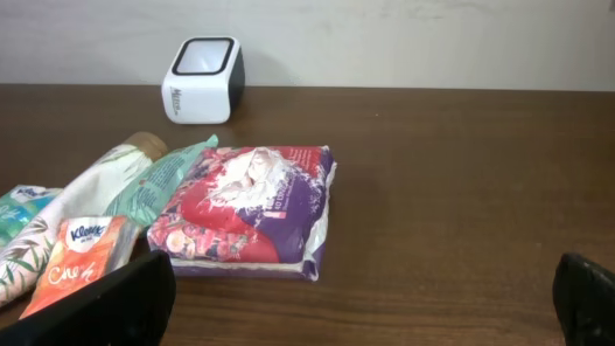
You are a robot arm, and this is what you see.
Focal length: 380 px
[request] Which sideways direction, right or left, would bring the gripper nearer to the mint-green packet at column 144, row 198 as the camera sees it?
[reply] left
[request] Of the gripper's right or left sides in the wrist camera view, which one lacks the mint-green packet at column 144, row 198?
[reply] right
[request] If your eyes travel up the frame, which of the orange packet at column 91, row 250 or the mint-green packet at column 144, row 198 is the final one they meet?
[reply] the mint-green packet
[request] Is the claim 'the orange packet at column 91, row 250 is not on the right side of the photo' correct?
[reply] yes
